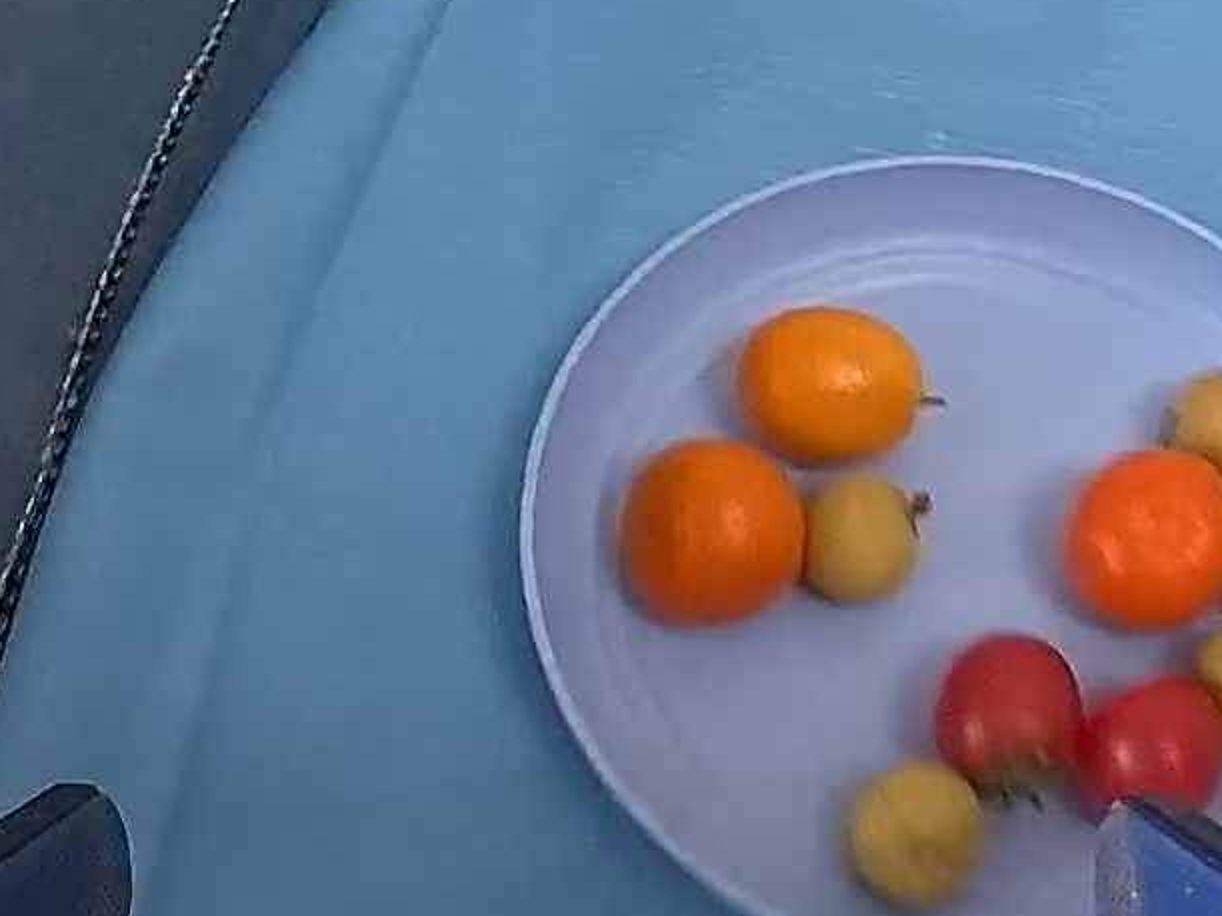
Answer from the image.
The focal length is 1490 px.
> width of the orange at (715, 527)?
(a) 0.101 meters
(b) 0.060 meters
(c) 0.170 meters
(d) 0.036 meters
d
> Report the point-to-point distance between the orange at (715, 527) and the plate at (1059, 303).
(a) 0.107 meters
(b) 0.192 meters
a
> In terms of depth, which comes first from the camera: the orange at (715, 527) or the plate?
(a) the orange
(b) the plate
a
